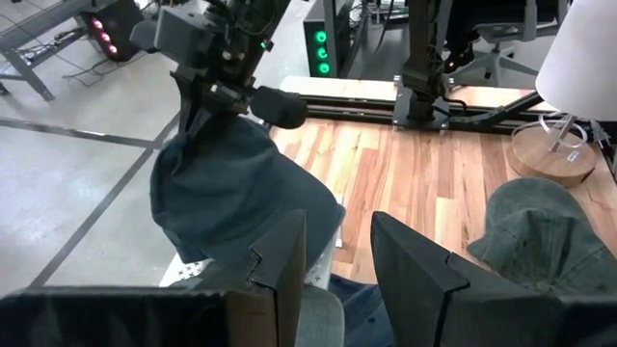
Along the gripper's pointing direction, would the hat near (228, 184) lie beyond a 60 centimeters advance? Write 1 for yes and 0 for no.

0

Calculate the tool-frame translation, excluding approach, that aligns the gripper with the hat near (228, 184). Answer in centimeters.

left by 10.4 centimeters; down by 7.3 centimeters

